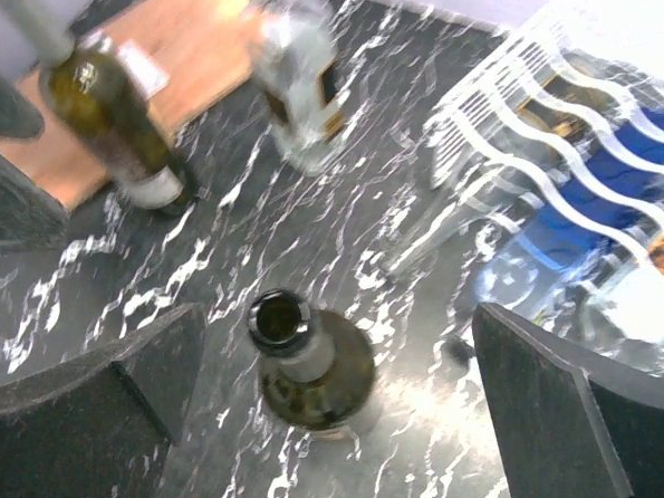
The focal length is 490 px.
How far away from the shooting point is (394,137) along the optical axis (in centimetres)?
57.4

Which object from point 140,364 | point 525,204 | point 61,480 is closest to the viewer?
point 61,480

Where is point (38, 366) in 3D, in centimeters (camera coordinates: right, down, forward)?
(-30.6, 12.3, 50.8)

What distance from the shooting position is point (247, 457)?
0.450 m

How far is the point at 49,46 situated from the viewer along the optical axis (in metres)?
0.356

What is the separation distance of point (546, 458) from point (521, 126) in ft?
1.347

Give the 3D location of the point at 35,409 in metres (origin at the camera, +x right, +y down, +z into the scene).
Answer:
(-0.043, 0.023, 0.070)

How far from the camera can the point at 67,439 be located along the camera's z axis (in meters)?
0.077

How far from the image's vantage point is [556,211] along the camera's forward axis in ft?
1.442

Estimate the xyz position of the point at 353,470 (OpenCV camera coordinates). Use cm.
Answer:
(1.9, 20.0, 43.5)

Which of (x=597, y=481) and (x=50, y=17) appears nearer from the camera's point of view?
(x=597, y=481)

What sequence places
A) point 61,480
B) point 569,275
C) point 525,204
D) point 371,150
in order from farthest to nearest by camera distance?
point 371,150
point 525,204
point 569,275
point 61,480

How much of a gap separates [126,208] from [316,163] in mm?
231

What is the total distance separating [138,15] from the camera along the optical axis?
69.1cm

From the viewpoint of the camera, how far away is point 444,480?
0.423 metres

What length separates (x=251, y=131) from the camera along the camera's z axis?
1.972 ft

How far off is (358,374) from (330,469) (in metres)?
0.202

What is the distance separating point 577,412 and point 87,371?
0.088 m

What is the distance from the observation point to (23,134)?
0.213 m

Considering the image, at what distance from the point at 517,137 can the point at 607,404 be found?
41.9 centimetres

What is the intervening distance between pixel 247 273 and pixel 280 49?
23.2cm

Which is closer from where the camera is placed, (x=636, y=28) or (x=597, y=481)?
(x=597, y=481)

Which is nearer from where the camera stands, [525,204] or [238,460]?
[238,460]
